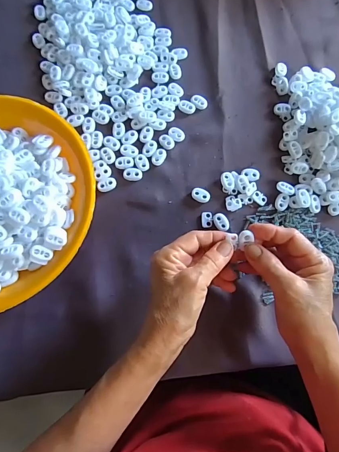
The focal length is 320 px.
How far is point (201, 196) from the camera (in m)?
0.387
